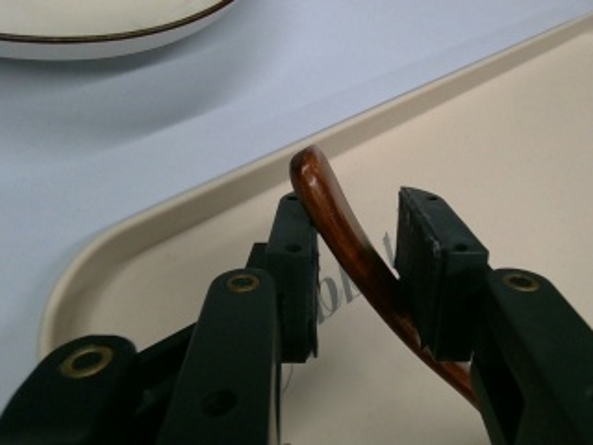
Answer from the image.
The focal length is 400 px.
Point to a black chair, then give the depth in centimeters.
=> I can't see the black chair here.
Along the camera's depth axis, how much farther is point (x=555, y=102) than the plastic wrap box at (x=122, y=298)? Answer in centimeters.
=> I can't spot any plastic wrap box.
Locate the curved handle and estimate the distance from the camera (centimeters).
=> (x=338, y=217), 9.0 cm
